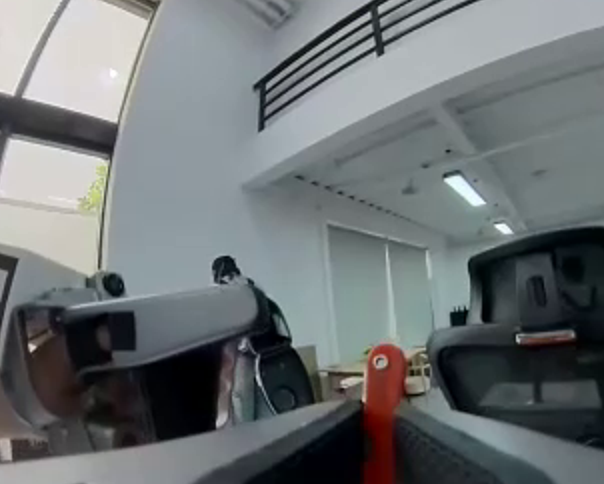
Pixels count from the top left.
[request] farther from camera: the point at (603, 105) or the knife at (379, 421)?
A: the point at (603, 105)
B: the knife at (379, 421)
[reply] A
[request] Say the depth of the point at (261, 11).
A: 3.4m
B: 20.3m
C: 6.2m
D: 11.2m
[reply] A
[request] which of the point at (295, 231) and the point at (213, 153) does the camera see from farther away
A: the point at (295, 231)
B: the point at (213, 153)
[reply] A
